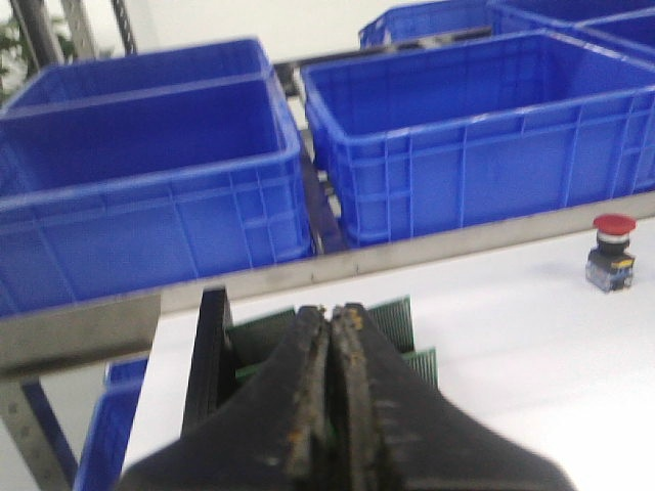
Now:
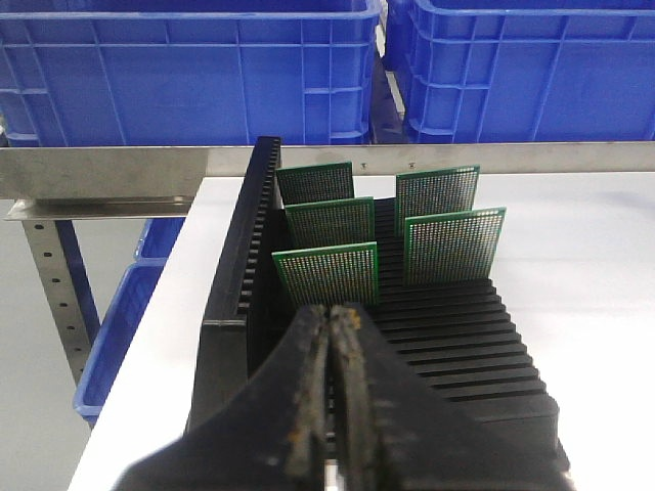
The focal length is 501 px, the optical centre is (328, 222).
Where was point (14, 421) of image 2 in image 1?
out of view
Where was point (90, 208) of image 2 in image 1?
[50, 366]
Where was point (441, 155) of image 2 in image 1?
[382, 255]
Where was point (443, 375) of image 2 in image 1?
out of view
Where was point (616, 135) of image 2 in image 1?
[534, 208]
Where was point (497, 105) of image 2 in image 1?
[423, 203]
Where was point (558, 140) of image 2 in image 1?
[484, 222]
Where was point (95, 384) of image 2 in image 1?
out of view
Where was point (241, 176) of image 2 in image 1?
[196, 309]
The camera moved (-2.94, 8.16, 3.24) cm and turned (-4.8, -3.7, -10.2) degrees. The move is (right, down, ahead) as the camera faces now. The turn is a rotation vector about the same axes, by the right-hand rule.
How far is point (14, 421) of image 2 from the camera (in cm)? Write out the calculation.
Same point in image 1: out of view, so can't triangulate
Depth ≈ 115.1 cm
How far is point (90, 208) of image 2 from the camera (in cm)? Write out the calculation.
Same point in image 1: (50, 366)
Lens distortion: small
Corrected for the turn = (50, 366) rotated by (4.8, 3.7, 10.2) degrees = (79, 272)
Parallax in y = 272 − 208 = 64 px
Pixels from centre = 272 − 222 = 50 px
Depth = (focal length × move down − pixels from centre × move ahead) / parallax = (501 × 8.16 − 50 × 3.24) / 64 = (4088.16 − 162) / 64 = 3926.16 / 64 = 61.3 cm
